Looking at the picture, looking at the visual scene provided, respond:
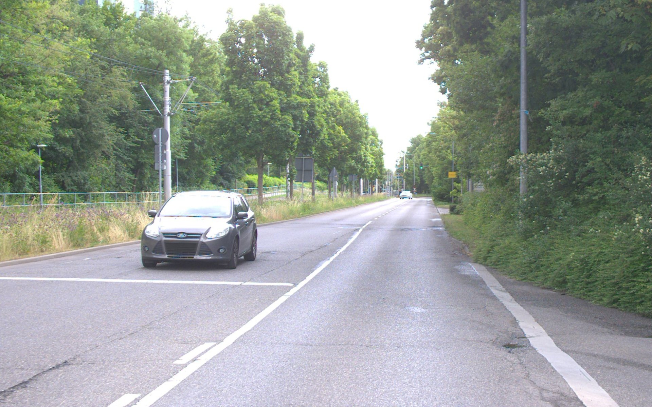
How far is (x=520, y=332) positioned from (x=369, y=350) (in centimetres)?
264

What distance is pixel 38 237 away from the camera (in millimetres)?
25370

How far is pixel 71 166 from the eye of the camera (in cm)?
7475

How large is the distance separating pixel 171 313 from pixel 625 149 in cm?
910

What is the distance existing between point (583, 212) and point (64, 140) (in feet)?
193

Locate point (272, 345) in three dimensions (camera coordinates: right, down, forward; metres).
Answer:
(-0.51, 1.45, 11.58)

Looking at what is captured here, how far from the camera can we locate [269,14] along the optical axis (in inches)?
2267

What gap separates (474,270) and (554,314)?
8.46 m

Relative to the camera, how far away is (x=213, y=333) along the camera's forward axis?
12554 millimetres

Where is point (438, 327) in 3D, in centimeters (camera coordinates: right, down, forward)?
(130, 144, 1319)

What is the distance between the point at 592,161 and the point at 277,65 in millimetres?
38859

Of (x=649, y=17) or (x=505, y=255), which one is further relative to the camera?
(x=505, y=255)

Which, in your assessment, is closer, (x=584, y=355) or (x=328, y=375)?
(x=328, y=375)

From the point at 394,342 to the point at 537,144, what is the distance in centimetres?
1363

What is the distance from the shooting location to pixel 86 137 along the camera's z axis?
240 ft

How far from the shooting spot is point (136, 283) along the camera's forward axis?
19.1 meters

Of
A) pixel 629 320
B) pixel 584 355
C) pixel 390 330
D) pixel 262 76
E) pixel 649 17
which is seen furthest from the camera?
pixel 262 76

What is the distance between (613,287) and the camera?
16.3 metres

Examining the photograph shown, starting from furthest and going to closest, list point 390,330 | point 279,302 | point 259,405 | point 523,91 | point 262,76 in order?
point 262,76 > point 523,91 > point 279,302 > point 390,330 > point 259,405

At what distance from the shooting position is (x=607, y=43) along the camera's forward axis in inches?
794

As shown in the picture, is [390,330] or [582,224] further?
[582,224]

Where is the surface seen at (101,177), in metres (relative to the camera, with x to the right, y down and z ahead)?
(-14.31, -1.37, 74.84)

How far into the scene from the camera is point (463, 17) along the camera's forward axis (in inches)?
1131
